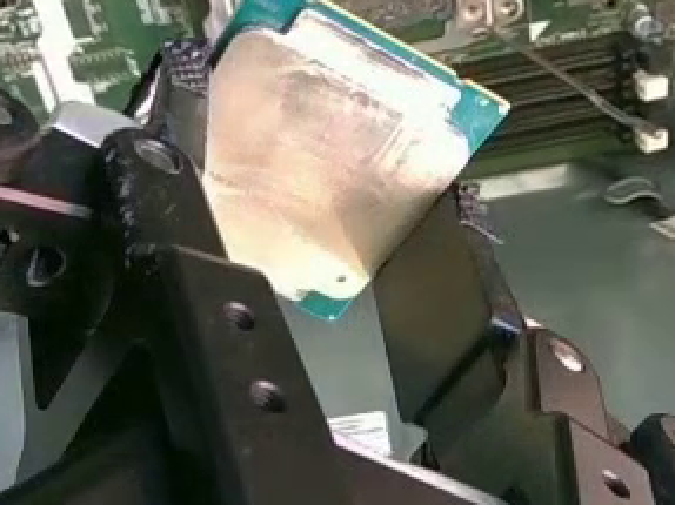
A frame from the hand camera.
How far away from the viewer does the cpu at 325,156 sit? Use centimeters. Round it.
15 centimeters
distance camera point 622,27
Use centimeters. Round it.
31 centimeters
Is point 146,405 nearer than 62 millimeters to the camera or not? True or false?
false
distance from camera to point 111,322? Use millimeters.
95 millimeters
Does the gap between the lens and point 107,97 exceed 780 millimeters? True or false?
false
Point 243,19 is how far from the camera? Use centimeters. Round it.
13 centimeters
